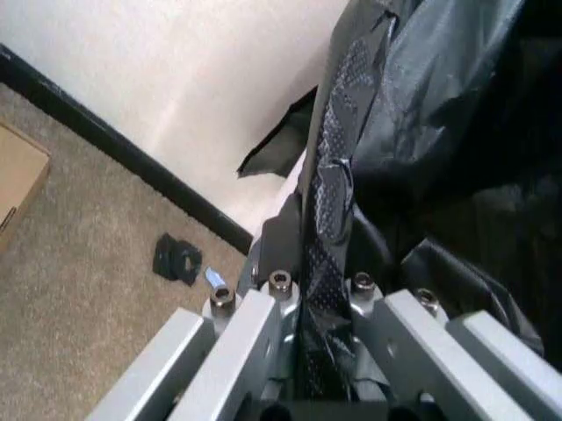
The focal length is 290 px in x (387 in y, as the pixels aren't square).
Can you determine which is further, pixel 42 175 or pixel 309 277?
pixel 42 175

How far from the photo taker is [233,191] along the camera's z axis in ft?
1.67

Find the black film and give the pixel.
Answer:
[413, 115]

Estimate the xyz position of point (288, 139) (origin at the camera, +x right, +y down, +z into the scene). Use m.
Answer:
(0.013, -0.068, 0.355)

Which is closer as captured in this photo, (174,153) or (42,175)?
(42,175)

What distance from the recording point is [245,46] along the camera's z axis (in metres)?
0.35

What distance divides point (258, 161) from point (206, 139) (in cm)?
11.1

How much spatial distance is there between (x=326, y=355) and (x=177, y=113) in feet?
1.28

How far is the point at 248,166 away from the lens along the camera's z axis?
378 mm

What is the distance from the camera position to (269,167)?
15.79 inches

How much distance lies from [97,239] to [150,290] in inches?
3.93

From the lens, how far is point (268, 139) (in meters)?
0.34

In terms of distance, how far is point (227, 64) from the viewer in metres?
0.36

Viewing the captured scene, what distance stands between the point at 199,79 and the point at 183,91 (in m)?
0.03

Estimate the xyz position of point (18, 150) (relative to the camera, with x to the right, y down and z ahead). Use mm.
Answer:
(-313, -56, 343)

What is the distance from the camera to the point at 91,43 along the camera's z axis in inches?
14.02

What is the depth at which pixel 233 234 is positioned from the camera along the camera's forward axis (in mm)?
579

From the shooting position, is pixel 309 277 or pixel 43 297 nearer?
pixel 309 277
